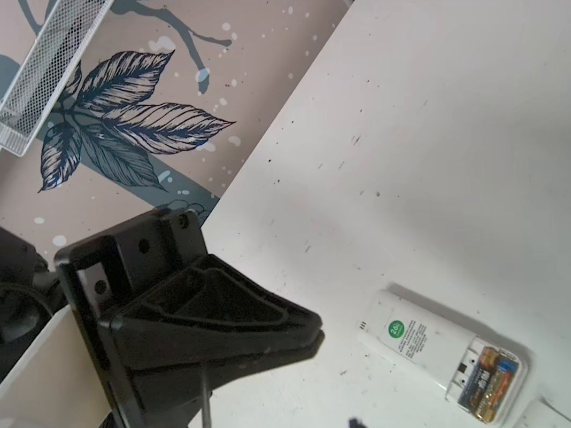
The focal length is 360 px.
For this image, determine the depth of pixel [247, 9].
Approx. 66 centimetres.
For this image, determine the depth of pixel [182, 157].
Approx. 71 centimetres.
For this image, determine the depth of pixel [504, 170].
Approx. 35 centimetres.
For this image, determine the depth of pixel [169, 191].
Approx. 73 centimetres.
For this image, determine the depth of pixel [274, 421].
Approx. 39 centimetres.
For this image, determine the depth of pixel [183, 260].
Approx. 18 centimetres.
